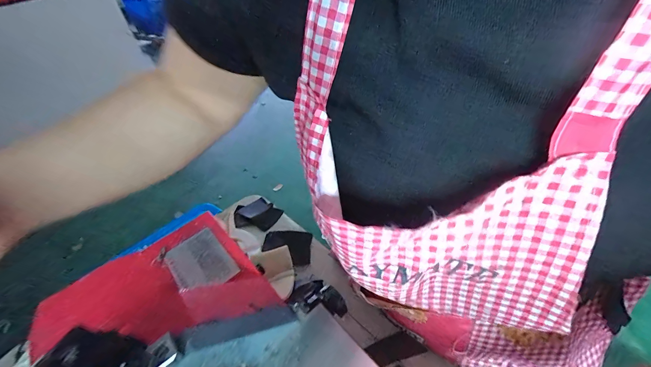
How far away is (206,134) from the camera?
369 millimetres

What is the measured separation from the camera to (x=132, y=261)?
36.8cm

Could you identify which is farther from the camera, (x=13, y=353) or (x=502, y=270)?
(x=13, y=353)

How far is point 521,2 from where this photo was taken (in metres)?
0.13

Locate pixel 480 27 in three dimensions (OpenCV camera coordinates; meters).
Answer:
(0.077, -0.078, 0.146)

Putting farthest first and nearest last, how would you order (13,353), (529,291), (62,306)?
(13,353), (62,306), (529,291)

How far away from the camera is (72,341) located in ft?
0.54

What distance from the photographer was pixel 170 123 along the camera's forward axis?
1.039 feet

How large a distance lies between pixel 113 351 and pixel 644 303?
42.4 cm

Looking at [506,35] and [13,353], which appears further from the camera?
[13,353]

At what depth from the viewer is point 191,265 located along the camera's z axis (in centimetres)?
35.9

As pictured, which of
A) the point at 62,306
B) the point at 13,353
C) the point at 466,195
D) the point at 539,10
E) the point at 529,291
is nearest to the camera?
the point at 539,10

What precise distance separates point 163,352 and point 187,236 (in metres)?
0.22

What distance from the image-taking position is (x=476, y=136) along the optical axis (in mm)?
164

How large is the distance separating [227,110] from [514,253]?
0.35 meters

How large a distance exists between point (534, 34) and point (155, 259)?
429 mm

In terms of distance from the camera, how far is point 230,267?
0.35 m

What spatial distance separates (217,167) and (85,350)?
54.4 cm

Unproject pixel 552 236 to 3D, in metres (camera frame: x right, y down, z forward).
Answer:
(0.129, 0.030, 0.166)

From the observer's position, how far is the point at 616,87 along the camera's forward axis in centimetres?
12.7

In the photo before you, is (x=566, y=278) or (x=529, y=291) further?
(x=529, y=291)

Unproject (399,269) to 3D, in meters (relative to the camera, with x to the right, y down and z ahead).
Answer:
(0.050, 0.058, 0.198)

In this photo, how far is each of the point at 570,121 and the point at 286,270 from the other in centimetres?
48.8
